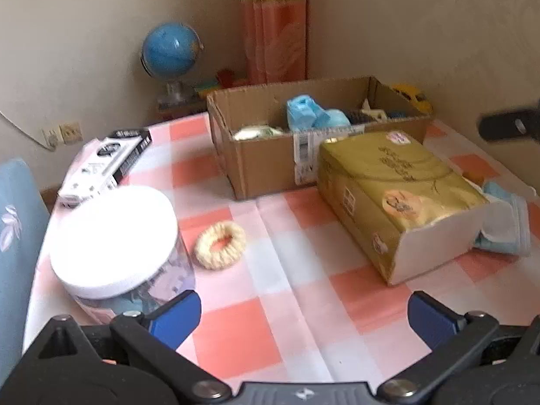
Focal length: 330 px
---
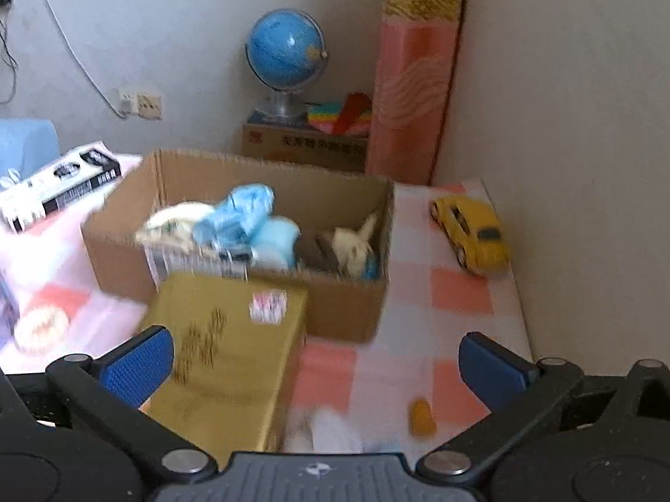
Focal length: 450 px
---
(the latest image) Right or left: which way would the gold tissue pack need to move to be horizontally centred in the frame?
right
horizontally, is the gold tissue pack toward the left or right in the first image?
right
